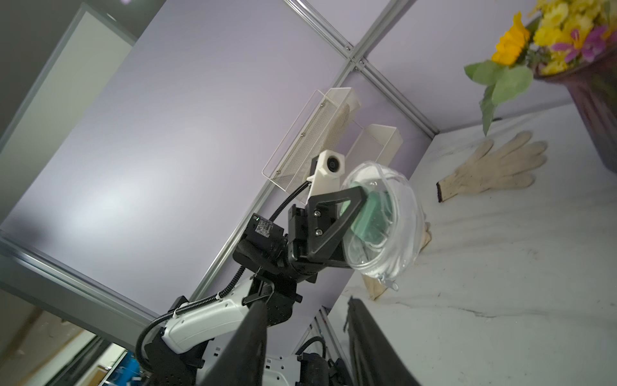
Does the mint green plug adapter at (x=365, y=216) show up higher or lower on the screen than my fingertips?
Higher.
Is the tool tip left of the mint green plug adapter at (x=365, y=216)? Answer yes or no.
Yes.
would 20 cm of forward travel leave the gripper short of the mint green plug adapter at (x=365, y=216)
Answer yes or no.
No.
